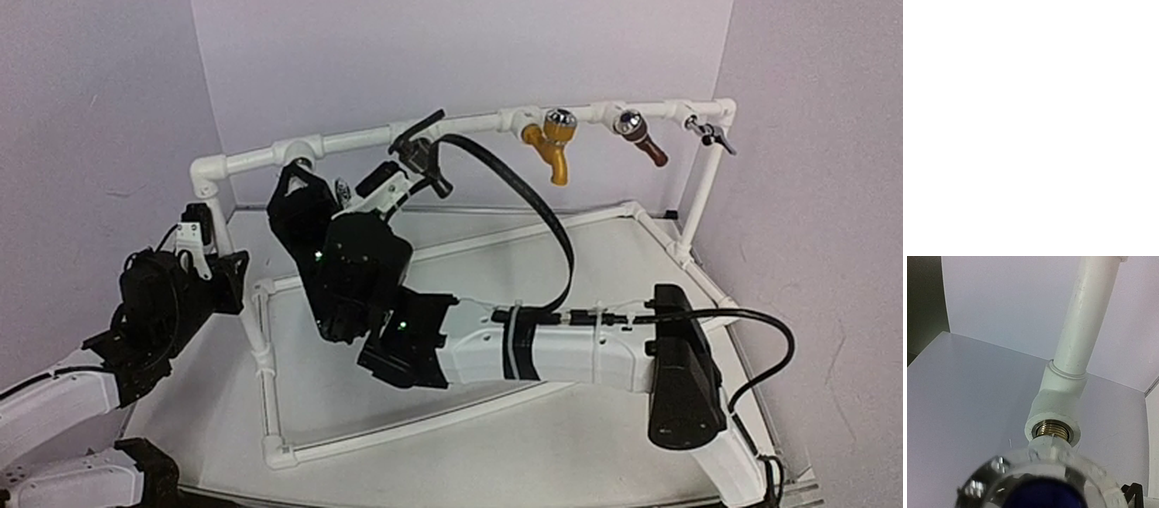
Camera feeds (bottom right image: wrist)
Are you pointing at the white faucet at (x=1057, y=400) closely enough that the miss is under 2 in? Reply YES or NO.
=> YES
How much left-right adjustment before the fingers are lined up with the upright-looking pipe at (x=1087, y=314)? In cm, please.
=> Right: 3.6 cm
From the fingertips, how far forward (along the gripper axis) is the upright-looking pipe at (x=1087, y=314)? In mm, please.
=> 65 mm
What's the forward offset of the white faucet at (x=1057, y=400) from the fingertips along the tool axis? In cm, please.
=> 4.8 cm
